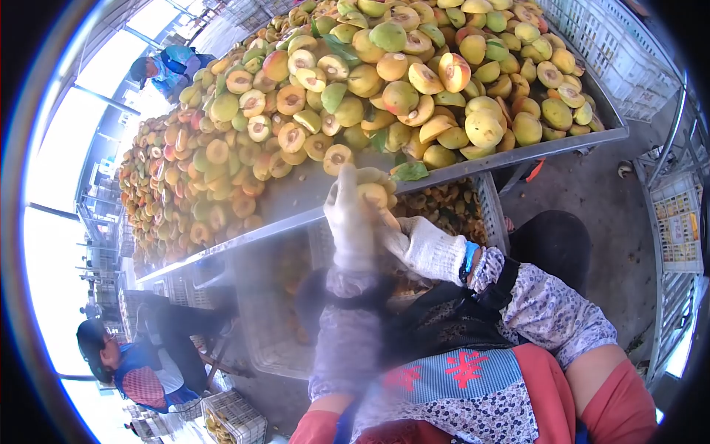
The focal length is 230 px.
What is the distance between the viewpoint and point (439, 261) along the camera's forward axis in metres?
0.254

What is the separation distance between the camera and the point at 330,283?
0.294 metres

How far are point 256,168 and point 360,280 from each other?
0.319m

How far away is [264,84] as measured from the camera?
1.210 feet

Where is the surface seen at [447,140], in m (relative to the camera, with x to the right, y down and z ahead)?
(0.115, -0.135, 0.326)

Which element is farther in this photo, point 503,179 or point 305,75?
point 503,179

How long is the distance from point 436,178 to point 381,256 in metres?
0.141

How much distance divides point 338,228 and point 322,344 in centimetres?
16.6

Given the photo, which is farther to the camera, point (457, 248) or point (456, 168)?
point (456, 168)

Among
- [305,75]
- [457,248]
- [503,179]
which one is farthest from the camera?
[503,179]

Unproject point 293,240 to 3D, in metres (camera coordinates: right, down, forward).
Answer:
(-0.295, 0.051, 0.797)

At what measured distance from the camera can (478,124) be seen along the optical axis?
0.266m

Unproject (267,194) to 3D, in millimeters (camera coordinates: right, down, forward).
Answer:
(-242, -73, 475)

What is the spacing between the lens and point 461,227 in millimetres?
619

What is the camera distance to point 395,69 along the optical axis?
0.941ft

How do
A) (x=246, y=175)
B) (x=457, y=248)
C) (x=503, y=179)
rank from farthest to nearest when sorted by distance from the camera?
(x=503, y=179), (x=246, y=175), (x=457, y=248)

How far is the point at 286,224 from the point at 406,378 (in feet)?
1.033

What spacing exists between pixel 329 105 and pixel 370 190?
0.176m

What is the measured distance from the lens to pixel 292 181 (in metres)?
0.464

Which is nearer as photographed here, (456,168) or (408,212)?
(456,168)

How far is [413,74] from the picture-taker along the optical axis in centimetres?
27.5

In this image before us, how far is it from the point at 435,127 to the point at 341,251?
0.227 meters

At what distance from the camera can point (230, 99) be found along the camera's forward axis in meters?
0.331
